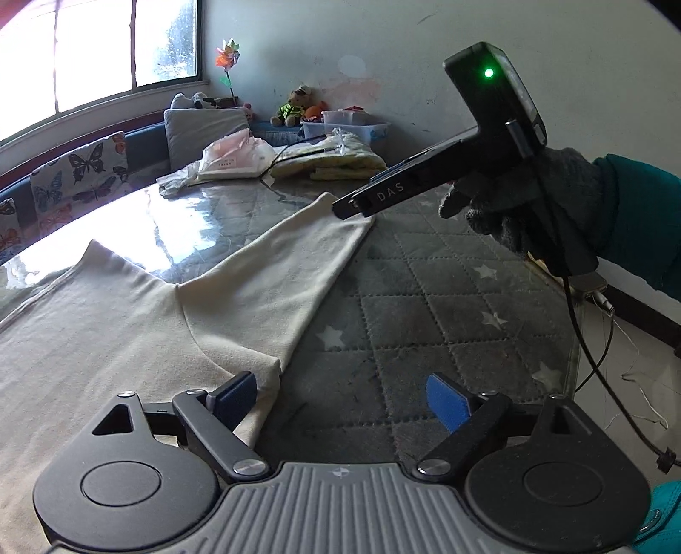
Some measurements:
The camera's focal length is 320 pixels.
Question: Depth of the quilted grey table located at <447, 307> minus depth of the spot at <158, 390>?
Answer: 75 mm

Question: How far away from the viewer does the spot at <152, 83> sit?
Answer: 1836 mm

Question: What is the distance between the camera and the spot at <181, 256>?
Answer: 289 mm

